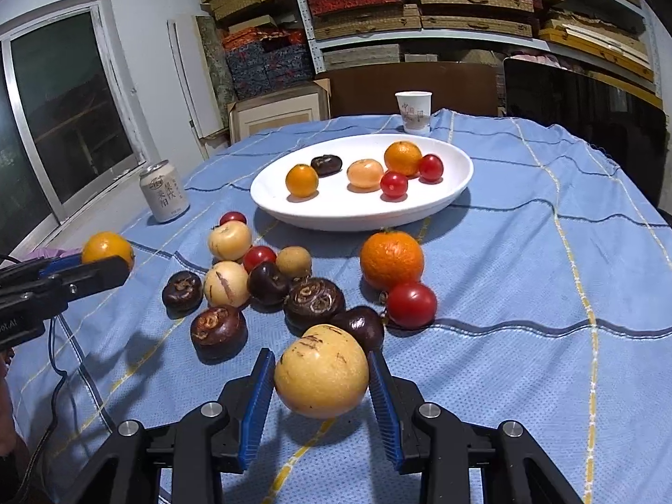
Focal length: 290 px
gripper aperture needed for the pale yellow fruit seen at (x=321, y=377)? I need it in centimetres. 3.7 cm
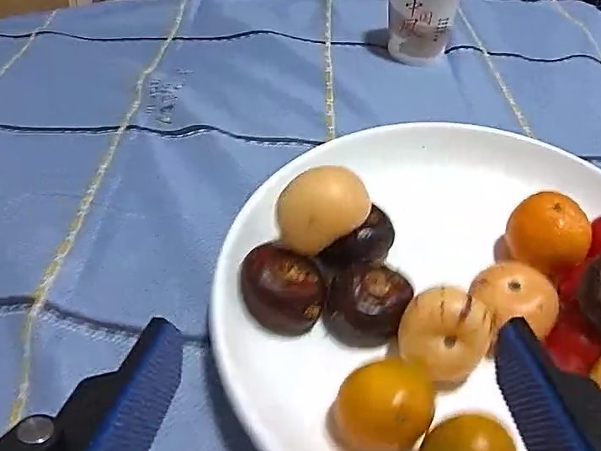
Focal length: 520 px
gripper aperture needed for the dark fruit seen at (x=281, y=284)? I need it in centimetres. 3.9 cm
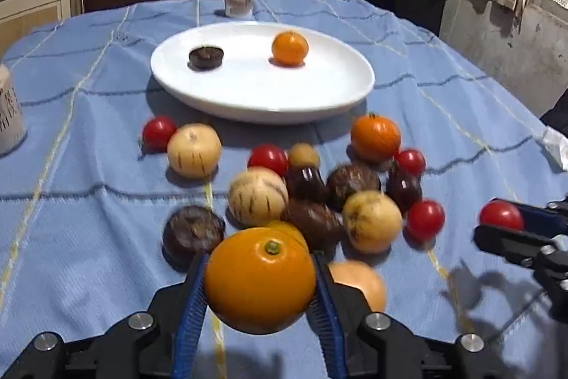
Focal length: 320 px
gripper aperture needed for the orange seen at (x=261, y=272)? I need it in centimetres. 3.5 cm
